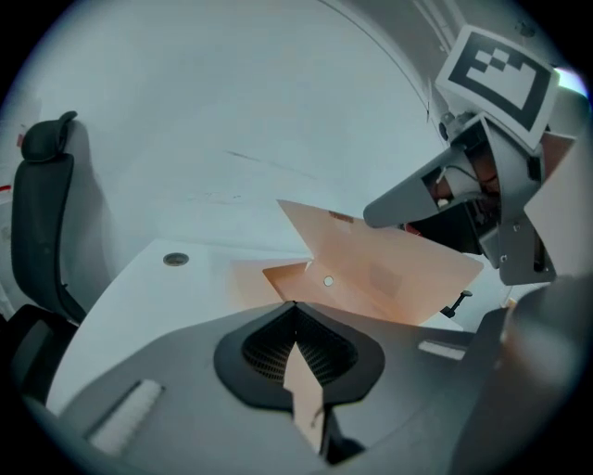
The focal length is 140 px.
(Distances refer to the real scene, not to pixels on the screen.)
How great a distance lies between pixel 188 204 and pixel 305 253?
47.8cm

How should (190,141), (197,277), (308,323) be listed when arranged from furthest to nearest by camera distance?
(190,141)
(197,277)
(308,323)

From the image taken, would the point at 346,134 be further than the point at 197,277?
Yes

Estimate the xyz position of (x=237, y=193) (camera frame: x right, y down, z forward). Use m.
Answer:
(-0.190, -0.132, 0.424)

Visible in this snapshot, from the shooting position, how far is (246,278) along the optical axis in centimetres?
25.3

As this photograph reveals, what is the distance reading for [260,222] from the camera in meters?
0.487

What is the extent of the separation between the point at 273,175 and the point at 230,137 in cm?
18.7

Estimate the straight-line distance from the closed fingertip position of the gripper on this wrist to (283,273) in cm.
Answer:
24.9

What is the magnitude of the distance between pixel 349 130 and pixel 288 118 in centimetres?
28.9

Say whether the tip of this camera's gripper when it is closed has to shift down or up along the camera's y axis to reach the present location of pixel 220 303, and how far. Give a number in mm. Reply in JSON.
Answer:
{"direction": "down", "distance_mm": 81}

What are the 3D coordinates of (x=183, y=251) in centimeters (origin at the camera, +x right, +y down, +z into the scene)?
(-32.2, 5.1, 33.5)

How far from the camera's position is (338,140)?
1.665 feet

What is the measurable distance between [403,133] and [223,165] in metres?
1.074

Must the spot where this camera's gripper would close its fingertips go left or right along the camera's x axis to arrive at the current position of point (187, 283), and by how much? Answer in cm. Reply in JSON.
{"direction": "left", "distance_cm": 23.9}

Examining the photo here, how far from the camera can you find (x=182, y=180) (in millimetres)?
338

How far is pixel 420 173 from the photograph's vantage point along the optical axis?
0.242 ft

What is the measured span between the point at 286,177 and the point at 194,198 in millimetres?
316

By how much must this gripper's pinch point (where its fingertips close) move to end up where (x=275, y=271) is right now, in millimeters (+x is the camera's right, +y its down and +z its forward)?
(-58, 37, 217)

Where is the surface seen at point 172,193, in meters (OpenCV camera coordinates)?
(-0.376, -0.124, 0.334)

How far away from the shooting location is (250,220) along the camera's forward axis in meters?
0.470

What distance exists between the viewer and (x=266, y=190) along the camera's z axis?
46.2 cm

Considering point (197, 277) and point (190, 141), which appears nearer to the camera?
point (197, 277)

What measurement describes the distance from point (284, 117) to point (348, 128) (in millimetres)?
298

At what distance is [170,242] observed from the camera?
0.350 meters

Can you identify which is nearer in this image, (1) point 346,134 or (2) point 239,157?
(2) point 239,157

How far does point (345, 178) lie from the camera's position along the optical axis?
1.905 feet

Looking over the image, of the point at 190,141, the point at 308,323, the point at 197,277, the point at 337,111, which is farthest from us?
the point at 337,111
